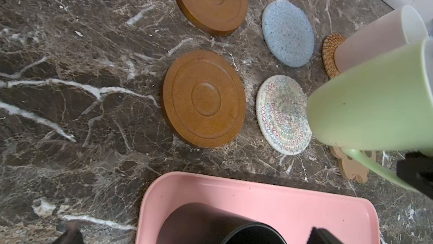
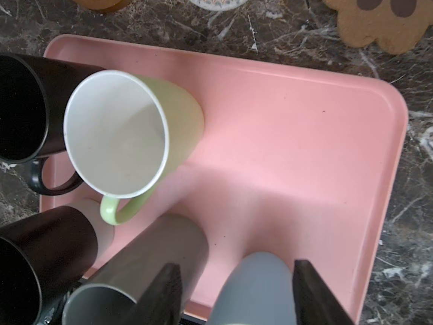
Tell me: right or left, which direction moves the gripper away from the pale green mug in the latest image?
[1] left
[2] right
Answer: [2] right
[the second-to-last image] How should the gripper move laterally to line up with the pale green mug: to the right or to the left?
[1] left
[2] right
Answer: [2] right
